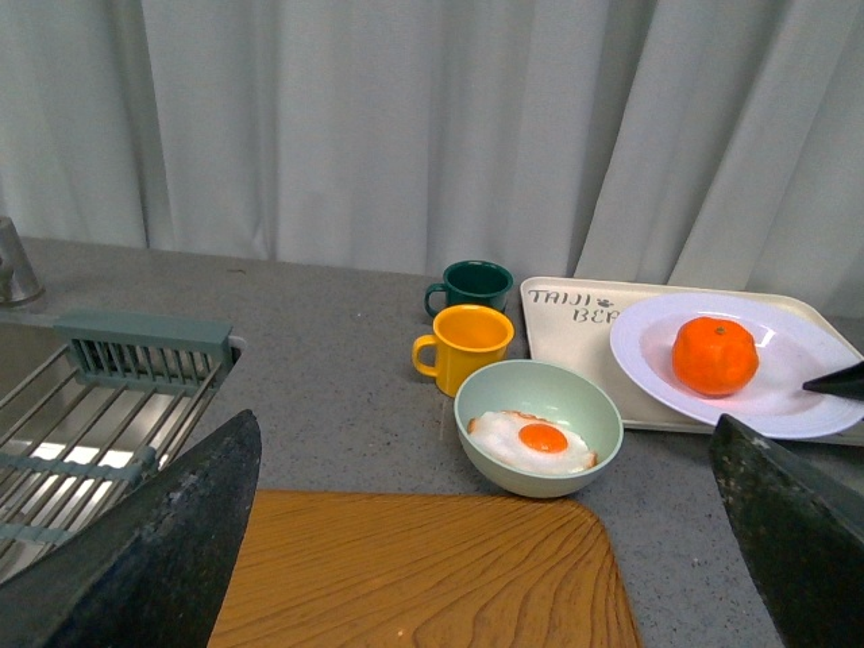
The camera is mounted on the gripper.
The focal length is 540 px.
The move from the yellow mug at (473, 336) to the green mug at (493, 282) in camera left/right, up/down and forward/back is 0.03m to the right, 0.06m up and 0.08m forward.
Centring the tray at (571, 313) horizontally in the photo means moving it to the left.
As the camera sees it, getting the yellow mug at (473, 336) to the bowl at (547, 390) takes a move of 0.06m to the right, 0.05m down and 0.05m back.
